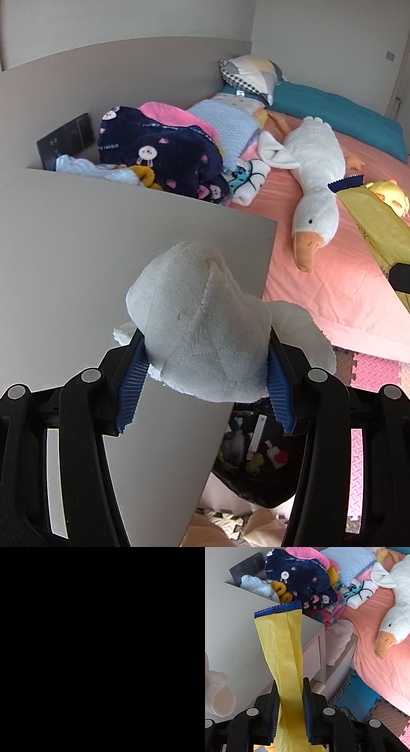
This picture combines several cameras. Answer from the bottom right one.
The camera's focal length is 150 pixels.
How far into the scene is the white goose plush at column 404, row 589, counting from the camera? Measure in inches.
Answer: Depth: 24.2 inches.
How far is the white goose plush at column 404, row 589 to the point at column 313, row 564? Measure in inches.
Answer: They're about 19.6 inches apart.
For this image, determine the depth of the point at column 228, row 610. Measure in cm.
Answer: It's about 38.9 centimetres away.
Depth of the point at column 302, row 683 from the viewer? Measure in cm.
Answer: Somewhere near 11.2 centimetres.
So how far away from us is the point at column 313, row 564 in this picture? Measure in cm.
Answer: About 49.0 centimetres from the camera.
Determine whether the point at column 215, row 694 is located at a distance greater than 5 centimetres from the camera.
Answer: yes
